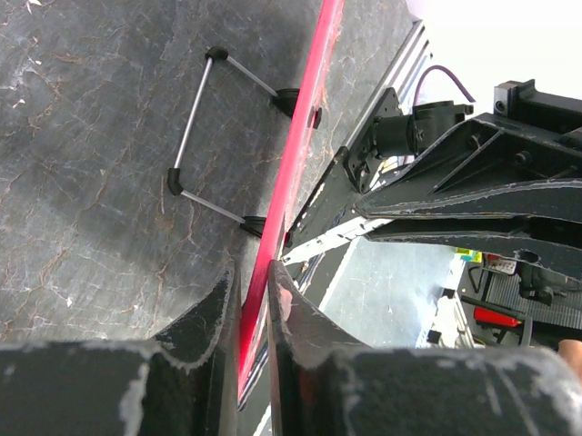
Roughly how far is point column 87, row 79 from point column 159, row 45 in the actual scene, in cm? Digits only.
7.8

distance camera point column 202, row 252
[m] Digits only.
0.390

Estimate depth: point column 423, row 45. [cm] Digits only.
79.1

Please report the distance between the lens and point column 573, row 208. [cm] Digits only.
17.0

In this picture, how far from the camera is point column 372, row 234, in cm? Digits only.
22.0

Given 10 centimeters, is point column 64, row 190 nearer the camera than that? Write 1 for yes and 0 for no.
0

